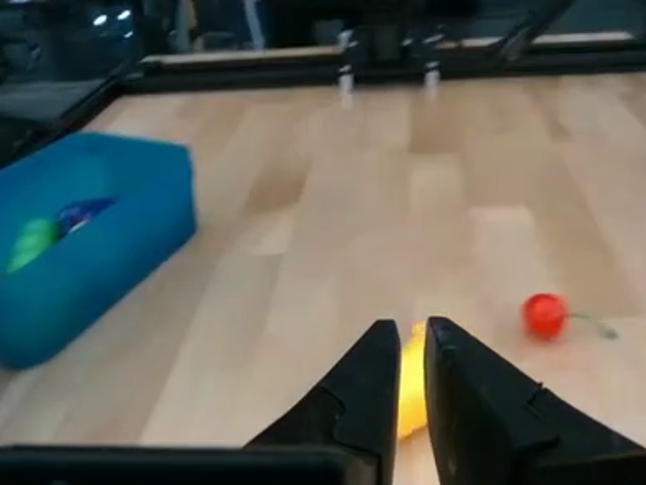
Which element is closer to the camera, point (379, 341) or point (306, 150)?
point (379, 341)

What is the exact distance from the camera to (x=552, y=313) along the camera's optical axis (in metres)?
0.29

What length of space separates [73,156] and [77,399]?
227mm

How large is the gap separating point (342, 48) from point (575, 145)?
34.9 centimetres

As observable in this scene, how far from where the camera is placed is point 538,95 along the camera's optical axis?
603 mm

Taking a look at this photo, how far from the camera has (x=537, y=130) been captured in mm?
530

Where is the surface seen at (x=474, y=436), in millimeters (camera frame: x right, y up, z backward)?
(20, -26, -70)

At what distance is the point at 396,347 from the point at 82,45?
3.96 meters

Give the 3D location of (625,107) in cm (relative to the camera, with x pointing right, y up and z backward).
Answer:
(32.5, 14.6, -55.4)

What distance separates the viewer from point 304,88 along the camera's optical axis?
0.69 meters

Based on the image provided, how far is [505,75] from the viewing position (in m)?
0.66

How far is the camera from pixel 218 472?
3.5cm

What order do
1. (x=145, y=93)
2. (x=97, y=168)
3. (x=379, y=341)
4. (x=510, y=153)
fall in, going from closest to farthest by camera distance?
(x=379, y=341)
(x=97, y=168)
(x=510, y=153)
(x=145, y=93)

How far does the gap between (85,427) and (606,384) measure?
0.28 metres

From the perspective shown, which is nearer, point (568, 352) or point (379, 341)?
point (379, 341)

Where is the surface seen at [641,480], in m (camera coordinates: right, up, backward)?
(0.022, -0.016, -0.035)

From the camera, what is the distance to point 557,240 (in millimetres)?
379

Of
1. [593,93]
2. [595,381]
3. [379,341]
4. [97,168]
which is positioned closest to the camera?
[379,341]

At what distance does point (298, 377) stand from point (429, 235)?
6.30 inches

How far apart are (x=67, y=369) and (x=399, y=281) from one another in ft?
0.70

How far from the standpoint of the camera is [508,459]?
0.06 meters

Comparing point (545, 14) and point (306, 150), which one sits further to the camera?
point (545, 14)

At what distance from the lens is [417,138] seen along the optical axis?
54.4 centimetres
